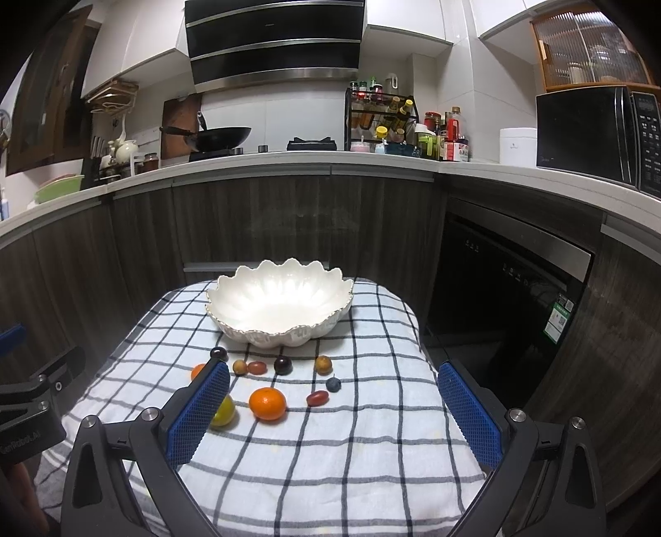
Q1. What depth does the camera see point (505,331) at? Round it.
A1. about 0.50 m

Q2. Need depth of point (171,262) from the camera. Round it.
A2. about 0.87 m

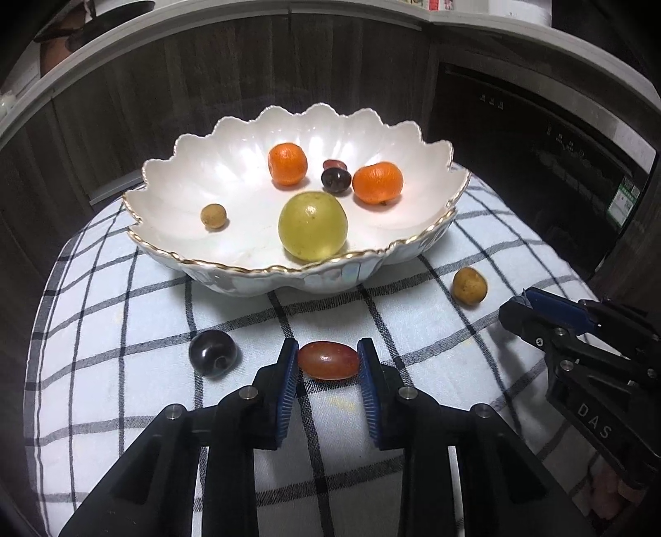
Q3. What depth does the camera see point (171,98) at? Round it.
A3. about 0.37 m

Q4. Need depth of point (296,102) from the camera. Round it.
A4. about 0.49 m

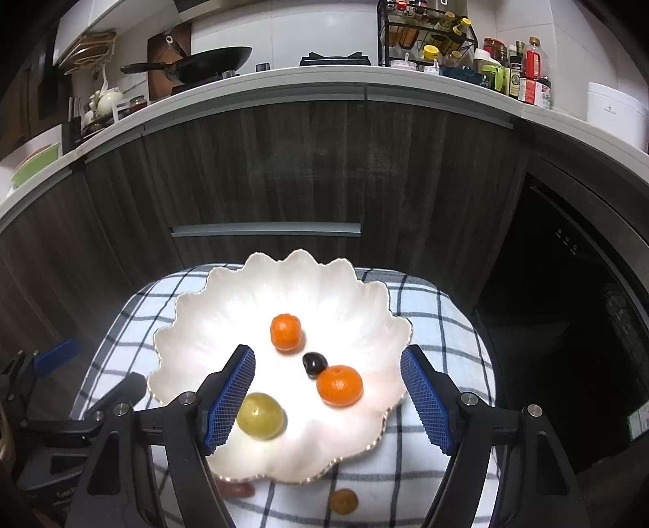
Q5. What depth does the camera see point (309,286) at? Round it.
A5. about 0.34 m

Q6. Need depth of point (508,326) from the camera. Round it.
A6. about 0.52 m

